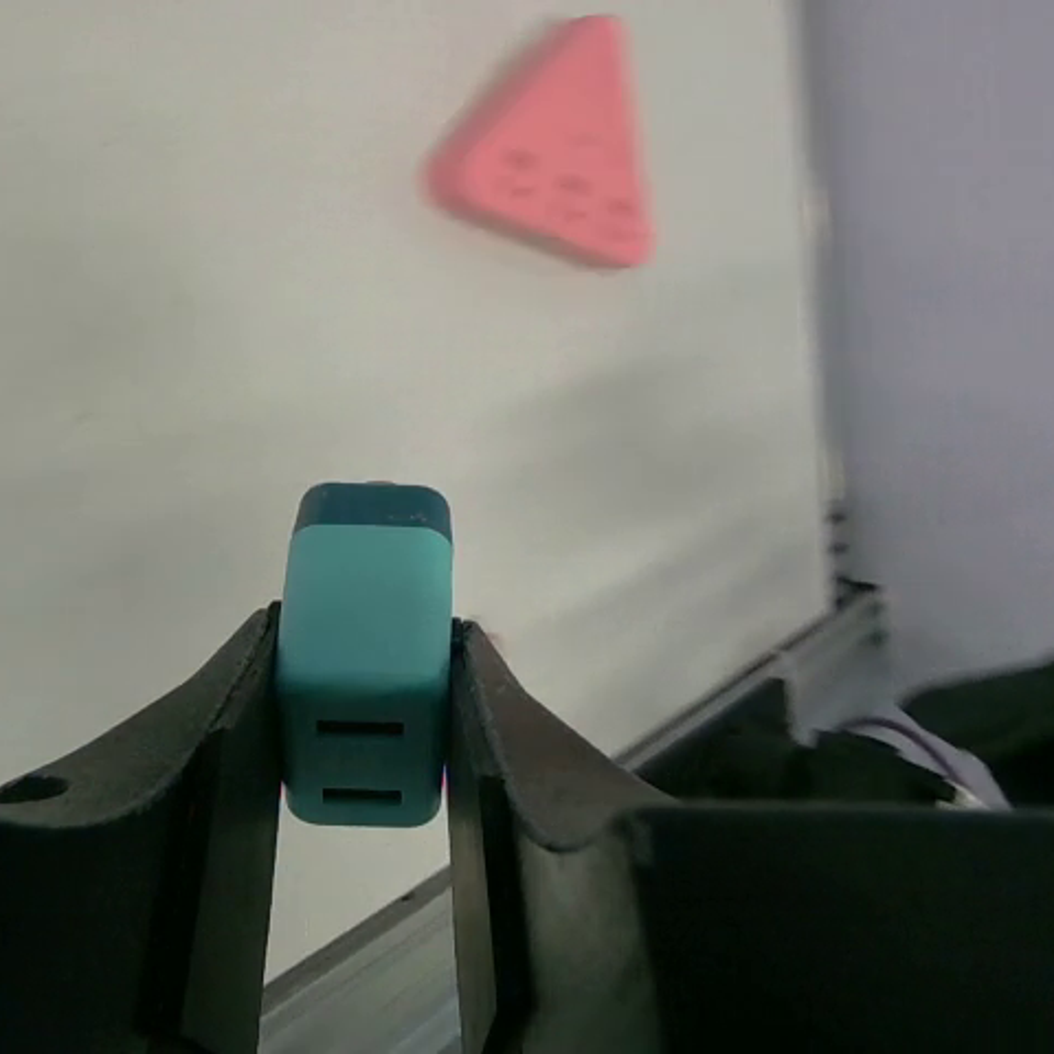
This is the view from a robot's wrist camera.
How wide must the gripper open to fit around the teal plug, in centimeters? Digits only.
Answer:
2.5
How long is the teal plug physically, in centimeters? Digits only.
Answer:
5.7
Range to the teal plug, in centimeters? Digits only.
Answer:
13.5
